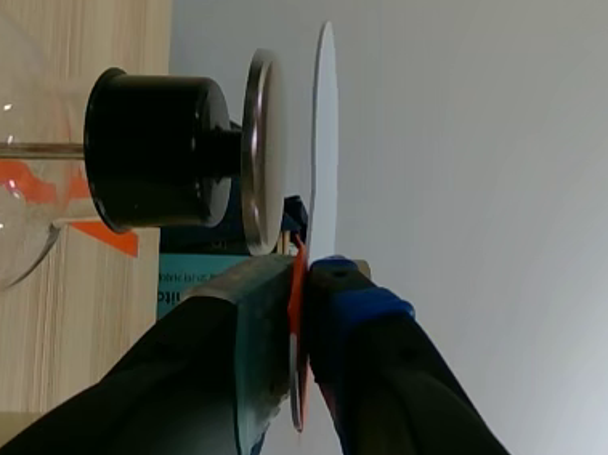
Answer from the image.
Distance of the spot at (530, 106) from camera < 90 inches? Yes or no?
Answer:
yes
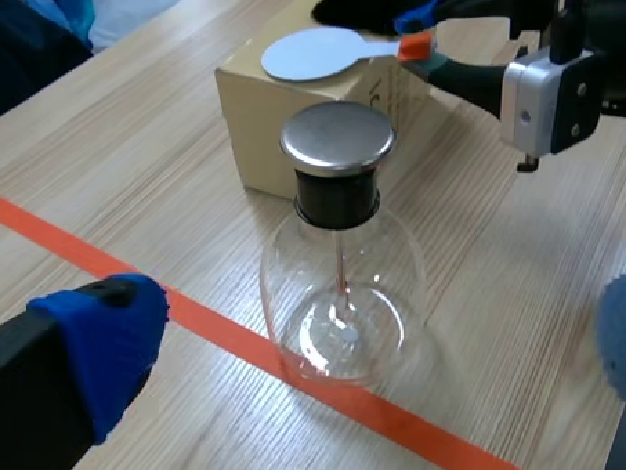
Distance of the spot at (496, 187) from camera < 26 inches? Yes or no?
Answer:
yes
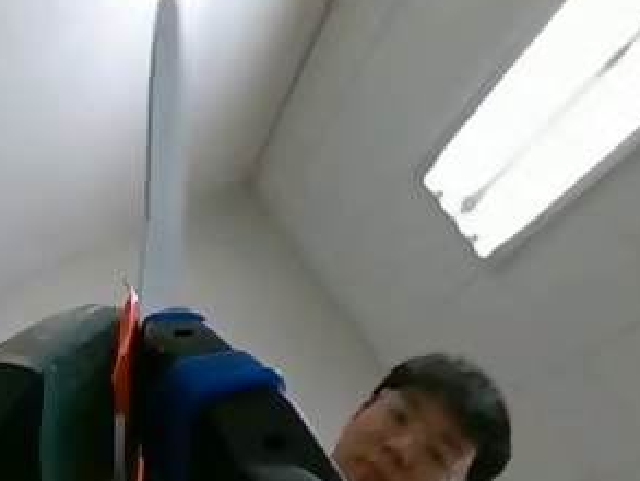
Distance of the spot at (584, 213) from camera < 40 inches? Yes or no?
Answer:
no
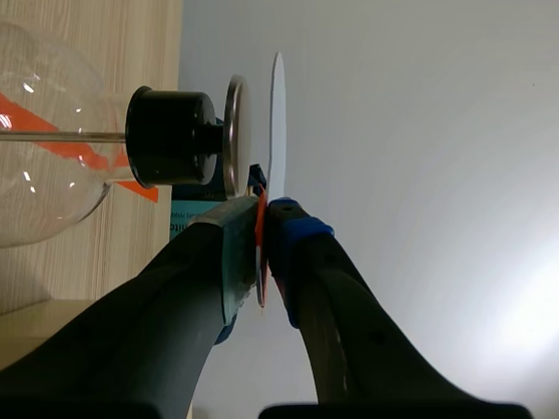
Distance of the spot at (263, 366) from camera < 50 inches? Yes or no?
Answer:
no
